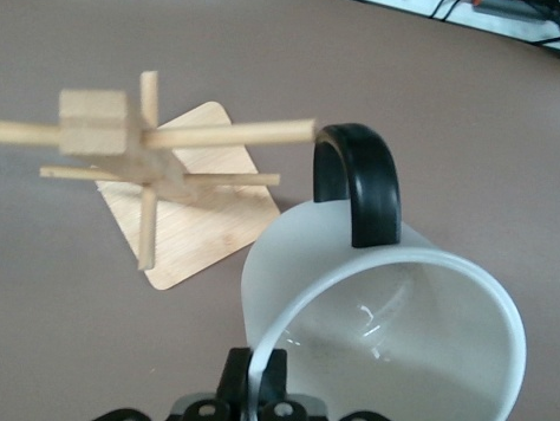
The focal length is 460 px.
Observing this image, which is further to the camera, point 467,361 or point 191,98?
point 191,98

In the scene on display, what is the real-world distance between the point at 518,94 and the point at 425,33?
136mm

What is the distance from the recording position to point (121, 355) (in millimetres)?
502

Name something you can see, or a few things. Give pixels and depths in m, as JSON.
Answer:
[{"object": "handle", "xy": [358, 182], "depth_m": 0.137}, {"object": "cup", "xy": [399, 343], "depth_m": 0.207}, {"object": "rack", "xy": [141, 155], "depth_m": 0.202}]

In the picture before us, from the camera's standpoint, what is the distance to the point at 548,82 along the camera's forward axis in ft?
1.844

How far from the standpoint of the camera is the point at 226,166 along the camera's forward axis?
1.680ft

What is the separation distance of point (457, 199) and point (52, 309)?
479mm

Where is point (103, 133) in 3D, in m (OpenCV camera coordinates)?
(-0.069, -0.030, 0.180)

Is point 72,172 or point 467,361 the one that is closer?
point 467,361

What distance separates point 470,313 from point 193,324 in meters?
0.390

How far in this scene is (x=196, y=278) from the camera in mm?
513

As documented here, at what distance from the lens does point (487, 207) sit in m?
0.548

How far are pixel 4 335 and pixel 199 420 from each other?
0.477m

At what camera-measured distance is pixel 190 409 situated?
11.8cm

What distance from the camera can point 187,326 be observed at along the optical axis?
510mm

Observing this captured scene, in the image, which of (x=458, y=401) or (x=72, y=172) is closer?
(x=458, y=401)

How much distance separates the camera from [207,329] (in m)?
0.512

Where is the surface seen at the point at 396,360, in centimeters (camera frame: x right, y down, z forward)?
(5.2, 6.7, 20.3)
